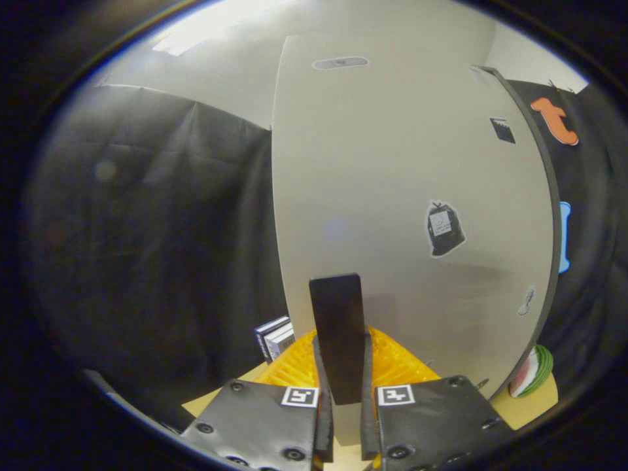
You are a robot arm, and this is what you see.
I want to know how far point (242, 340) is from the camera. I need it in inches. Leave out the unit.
30.5
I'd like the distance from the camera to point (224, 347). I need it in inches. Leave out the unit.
27.6
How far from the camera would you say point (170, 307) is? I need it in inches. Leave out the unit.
22.9
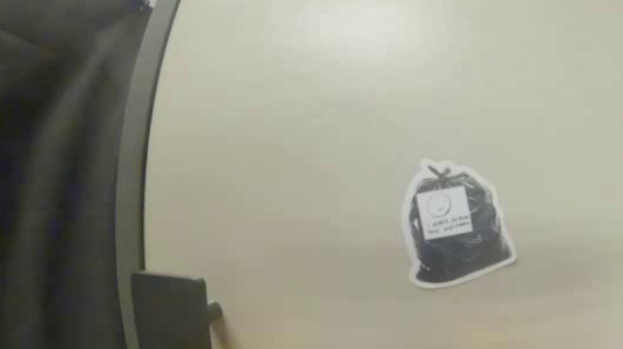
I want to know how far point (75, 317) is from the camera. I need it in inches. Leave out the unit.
25.3
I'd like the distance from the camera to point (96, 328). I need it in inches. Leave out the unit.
26.3
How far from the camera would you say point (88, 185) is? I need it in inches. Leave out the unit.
29.8
